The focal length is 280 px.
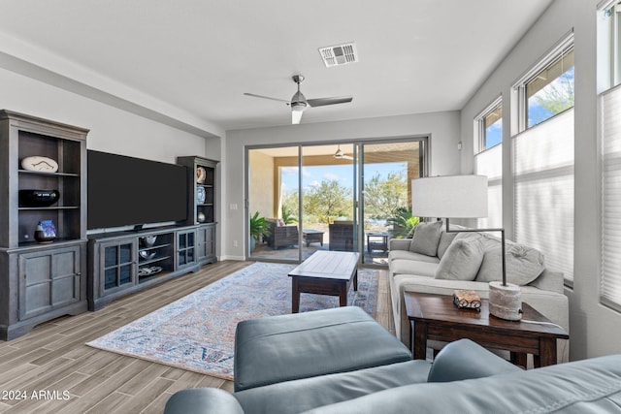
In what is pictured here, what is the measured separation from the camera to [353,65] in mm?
3033

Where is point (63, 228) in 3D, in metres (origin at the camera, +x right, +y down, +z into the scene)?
(-2.67, 0.23, 3.06)

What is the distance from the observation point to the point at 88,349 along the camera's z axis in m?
2.21

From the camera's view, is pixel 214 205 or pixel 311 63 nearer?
pixel 311 63

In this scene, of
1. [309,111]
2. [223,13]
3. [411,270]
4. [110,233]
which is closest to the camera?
[223,13]

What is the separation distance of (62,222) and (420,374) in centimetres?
371

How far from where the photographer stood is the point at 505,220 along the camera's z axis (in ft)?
9.75

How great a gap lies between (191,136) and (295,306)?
405 centimetres

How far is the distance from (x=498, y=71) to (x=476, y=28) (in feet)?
3.10

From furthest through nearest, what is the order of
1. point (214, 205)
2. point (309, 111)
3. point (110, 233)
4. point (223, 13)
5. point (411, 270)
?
1. point (214, 205)
2. point (309, 111)
3. point (110, 233)
4. point (411, 270)
5. point (223, 13)

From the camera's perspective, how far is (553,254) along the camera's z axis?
220 centimetres

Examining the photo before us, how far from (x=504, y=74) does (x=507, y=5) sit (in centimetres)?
101

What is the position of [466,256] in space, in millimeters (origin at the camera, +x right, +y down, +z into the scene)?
(1138, 361, 2062)

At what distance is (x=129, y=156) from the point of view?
391 cm

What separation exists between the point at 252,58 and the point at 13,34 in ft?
6.51

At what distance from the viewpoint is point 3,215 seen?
2420mm

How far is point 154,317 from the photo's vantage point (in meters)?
2.78

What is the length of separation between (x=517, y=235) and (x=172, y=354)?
321 centimetres

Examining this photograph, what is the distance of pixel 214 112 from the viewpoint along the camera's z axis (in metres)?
4.62

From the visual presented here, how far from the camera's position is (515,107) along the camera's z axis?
2824 mm

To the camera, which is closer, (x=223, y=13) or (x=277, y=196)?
(x=223, y=13)

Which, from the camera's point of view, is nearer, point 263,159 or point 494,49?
point 494,49

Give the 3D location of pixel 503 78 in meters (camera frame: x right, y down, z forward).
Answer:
(2.04, -1.37, 3.00)
